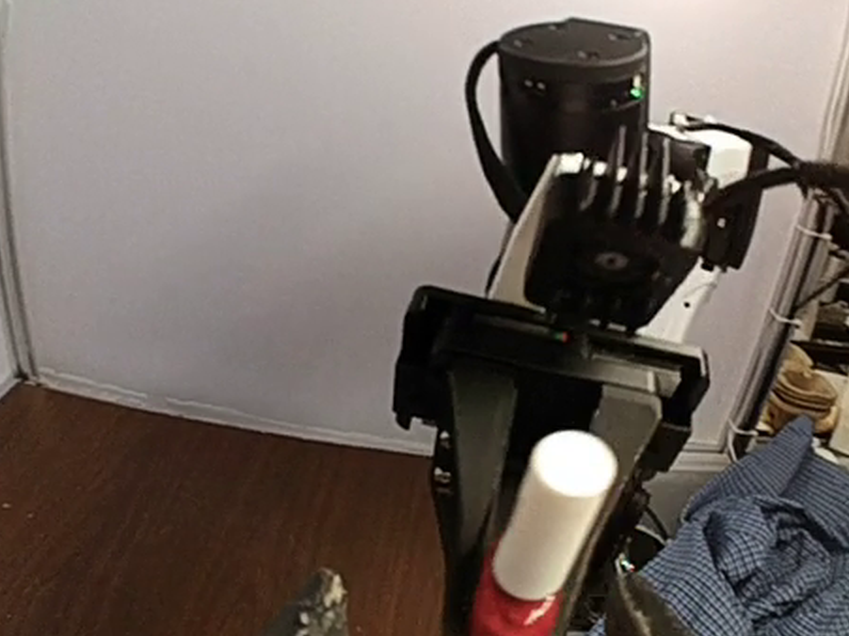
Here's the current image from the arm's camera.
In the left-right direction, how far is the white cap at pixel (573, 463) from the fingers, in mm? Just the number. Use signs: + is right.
17
